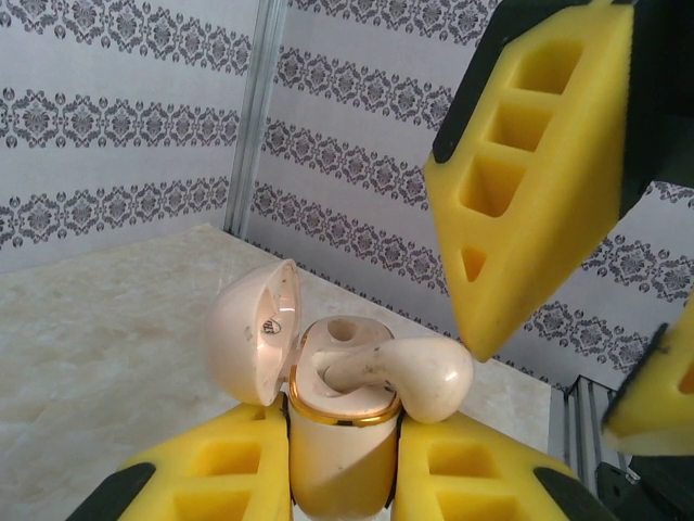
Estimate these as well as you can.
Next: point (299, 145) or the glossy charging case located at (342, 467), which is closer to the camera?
The glossy charging case located at (342, 467).

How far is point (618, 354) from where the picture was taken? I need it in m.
0.667 metres.

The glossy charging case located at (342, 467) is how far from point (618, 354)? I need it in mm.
746 millimetres.

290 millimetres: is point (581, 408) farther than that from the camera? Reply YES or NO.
YES.

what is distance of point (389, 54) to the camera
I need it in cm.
71.8 centimetres.

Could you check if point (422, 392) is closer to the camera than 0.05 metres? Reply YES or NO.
NO.

